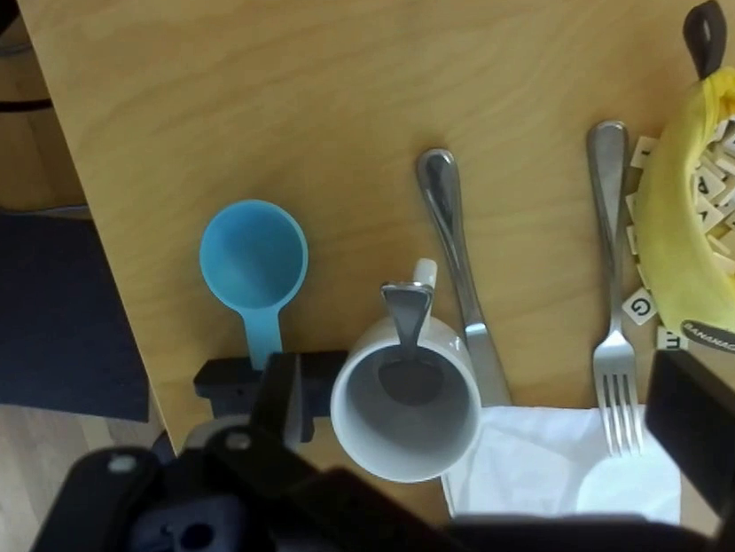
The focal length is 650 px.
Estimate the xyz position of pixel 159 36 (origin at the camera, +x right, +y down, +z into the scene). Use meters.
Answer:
(-0.139, -0.159, 0.435)

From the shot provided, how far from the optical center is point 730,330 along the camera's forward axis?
39.0 cm

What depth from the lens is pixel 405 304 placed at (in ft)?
0.97

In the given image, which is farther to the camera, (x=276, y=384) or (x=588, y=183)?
(x=588, y=183)

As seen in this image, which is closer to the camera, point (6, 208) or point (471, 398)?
point (471, 398)

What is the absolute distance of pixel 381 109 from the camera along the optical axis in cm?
42.6

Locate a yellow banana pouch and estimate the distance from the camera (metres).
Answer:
[671, 209], 0.373 metres

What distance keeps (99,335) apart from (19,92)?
1.548 ft

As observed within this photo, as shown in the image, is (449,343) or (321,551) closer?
(321,551)

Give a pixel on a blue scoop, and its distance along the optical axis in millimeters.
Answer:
(255,259), 447 millimeters

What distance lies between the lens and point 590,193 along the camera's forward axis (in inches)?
16.55

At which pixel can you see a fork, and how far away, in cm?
(614, 362), 43.3 cm

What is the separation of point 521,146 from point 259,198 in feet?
0.58

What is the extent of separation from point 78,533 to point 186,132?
15.26 inches

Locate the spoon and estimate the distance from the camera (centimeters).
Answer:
(408, 311), 30.4 centimeters

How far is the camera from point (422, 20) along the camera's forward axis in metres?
0.41

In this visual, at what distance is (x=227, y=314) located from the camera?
463mm

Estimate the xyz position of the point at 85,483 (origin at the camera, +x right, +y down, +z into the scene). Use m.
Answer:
(-0.044, 0.033, 0.101)

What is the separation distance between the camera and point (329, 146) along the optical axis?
43.4 centimetres

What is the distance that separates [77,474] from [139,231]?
1.249ft

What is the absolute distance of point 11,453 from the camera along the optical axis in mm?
1417
